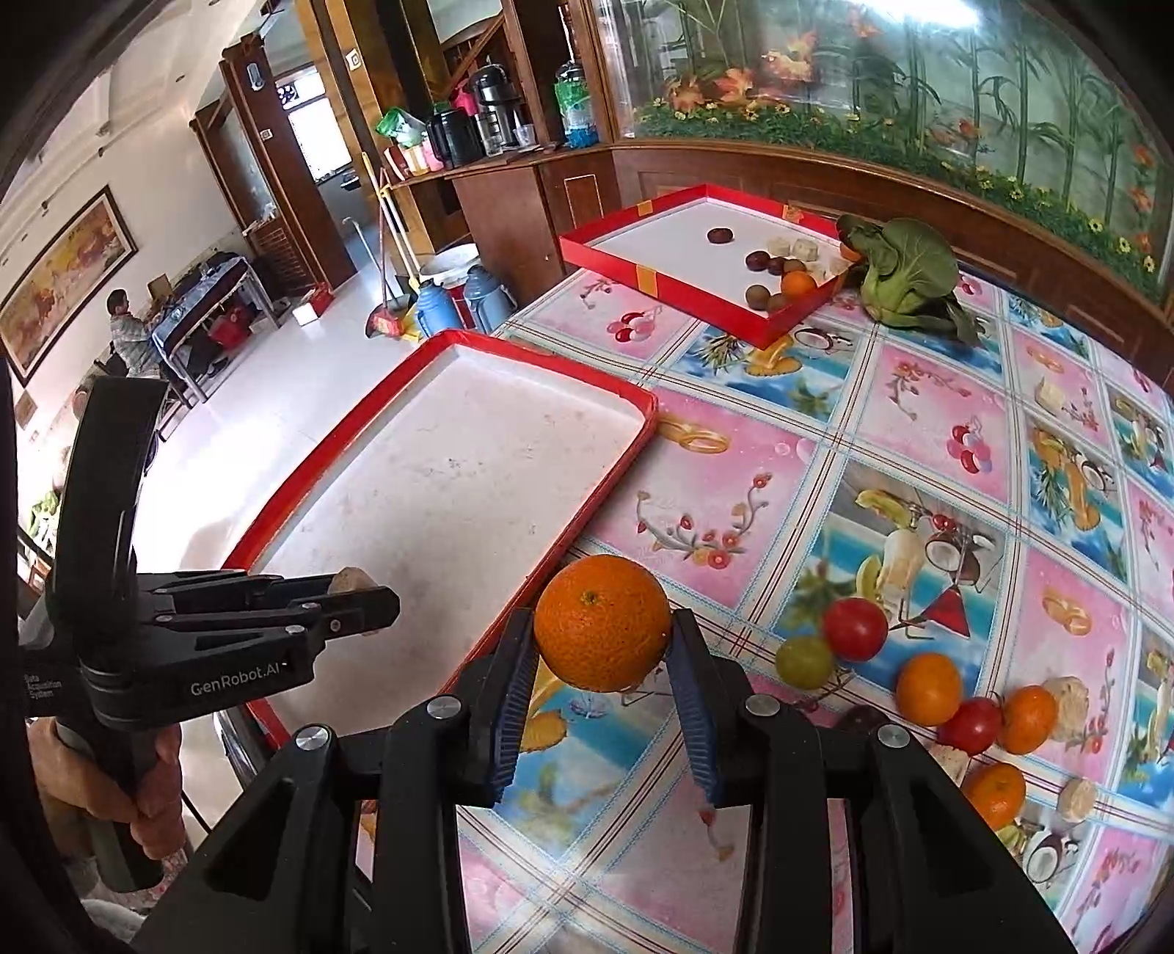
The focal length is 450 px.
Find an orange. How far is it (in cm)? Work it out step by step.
Location: (601, 617)
Endpoints: (533, 623), (670, 623)
Size in pixels = 670 - 533 = 137 px
Real size ≈ 3.3 cm
Depth = focal length × real size / size in pixels = 450 × 3.3 / 137 = 10.8 cm
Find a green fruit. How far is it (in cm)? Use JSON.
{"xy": [805, 664], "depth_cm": 17.4}
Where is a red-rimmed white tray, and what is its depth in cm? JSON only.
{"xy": [458, 481], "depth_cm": 28.5}
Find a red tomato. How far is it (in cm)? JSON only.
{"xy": [853, 624], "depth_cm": 17.3}
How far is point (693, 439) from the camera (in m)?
0.283
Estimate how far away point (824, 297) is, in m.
0.343
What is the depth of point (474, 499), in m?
0.275
